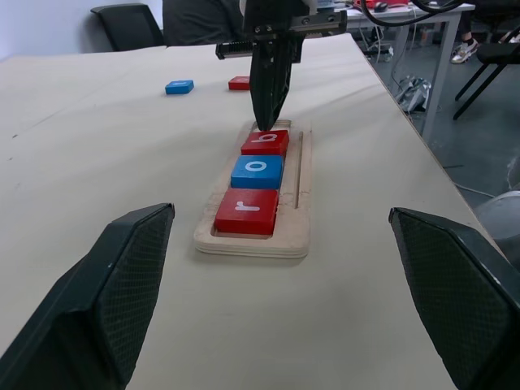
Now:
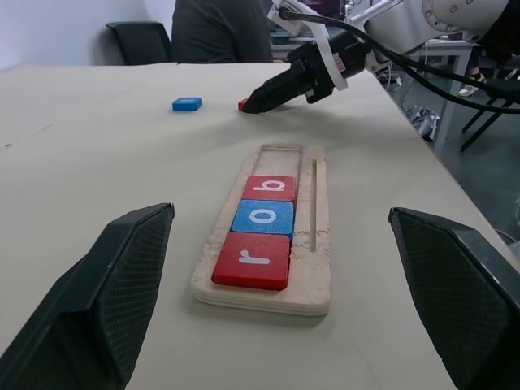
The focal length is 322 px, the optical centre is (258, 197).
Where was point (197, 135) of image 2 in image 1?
[191, 116]
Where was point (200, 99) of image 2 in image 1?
[191, 82]
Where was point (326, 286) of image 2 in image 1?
[305, 233]
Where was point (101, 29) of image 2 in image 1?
[86, 15]
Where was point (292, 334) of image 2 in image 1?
[278, 271]
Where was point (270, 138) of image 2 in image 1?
hidden
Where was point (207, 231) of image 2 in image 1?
[205, 198]
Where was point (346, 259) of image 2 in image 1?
[324, 213]
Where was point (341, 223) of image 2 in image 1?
[321, 184]
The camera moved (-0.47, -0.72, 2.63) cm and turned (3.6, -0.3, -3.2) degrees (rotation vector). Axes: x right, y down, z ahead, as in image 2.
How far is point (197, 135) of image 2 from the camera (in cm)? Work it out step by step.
Same point in image 1: (191, 116)
Lens distortion: small
With the camera's turn undone = (191, 116) rotated by (-3.6, 0.3, 3.2) degrees = (198, 134)
Parallax in x = 198 - 197 = 1 px, too small to triangulate
Depth ≈ 29.6 cm
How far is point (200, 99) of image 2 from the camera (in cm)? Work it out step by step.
Same point in image 1: (191, 82)
Lens distortion: small
With the camera's turn undone = (191, 82) rotated by (-3.6, 0.3, 3.2) degrees = (200, 101)
Parallax in y = 101 - 99 = 2 px, too small to triangulate
Depth ≈ 37.5 cm
